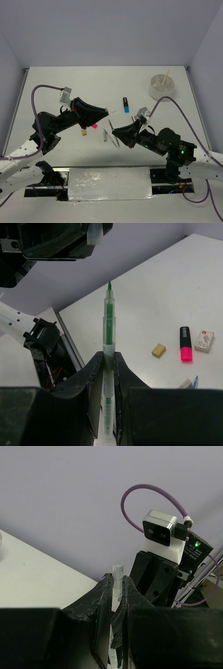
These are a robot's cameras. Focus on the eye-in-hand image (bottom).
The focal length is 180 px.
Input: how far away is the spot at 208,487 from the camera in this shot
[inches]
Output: 24.8 inches
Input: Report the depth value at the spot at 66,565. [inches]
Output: 33.4 inches
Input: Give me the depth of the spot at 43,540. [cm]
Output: 81.6 centimeters
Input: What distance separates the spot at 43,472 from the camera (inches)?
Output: 27.6 inches
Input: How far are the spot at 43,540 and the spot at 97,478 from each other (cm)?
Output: 35.4 centimeters
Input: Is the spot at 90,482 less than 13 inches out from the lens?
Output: no
